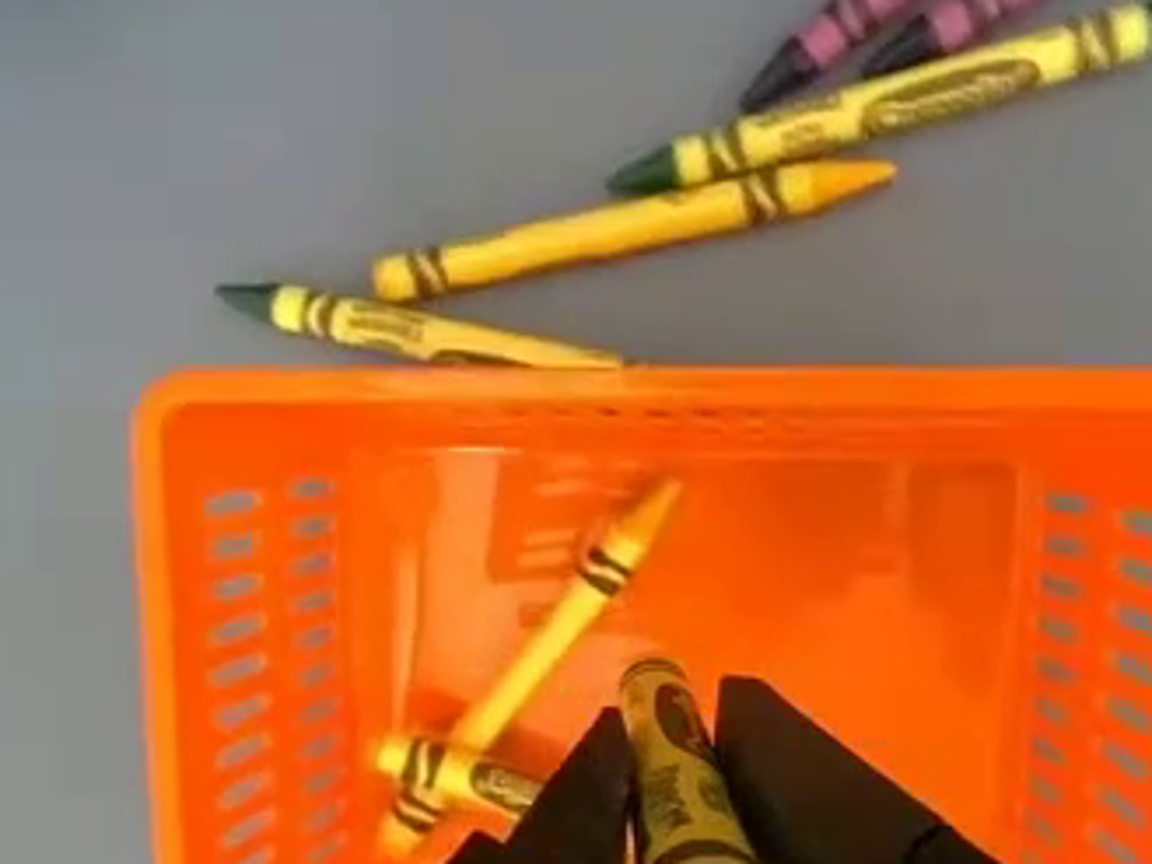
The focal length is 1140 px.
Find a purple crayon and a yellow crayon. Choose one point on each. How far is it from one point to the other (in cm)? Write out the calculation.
Purple crayon: at (873, 1), depth: about 18.7 cm
Yellow crayon: at (632, 229), depth: about 19.8 cm
Offset in the image plane: about 5.2 cm
Depth offset = 19.8 - 18.7 = 1.1 cm
Straight-line distance = sqrt(offset in the image plane^2 + depth offset^2) = sqrt(5.2^2 + 1.1^2) = 5.3 cm
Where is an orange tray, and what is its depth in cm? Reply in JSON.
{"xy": [961, 547], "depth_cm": 20.1}
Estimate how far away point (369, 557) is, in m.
0.22
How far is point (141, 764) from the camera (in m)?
0.24
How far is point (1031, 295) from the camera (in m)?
0.19
